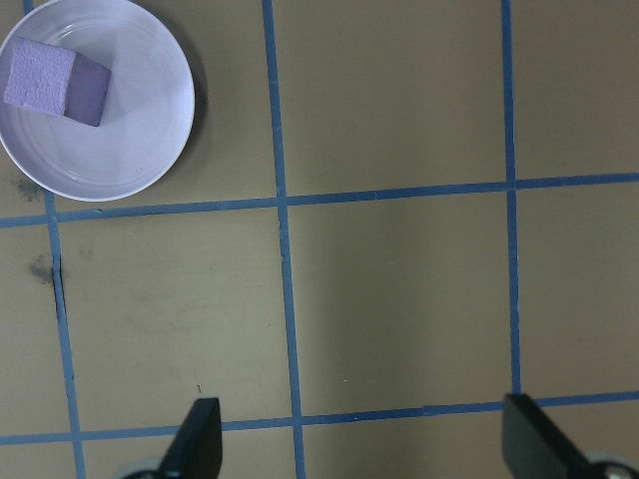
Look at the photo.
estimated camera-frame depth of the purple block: 41.0 centimeters
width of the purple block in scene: 5.8 centimeters
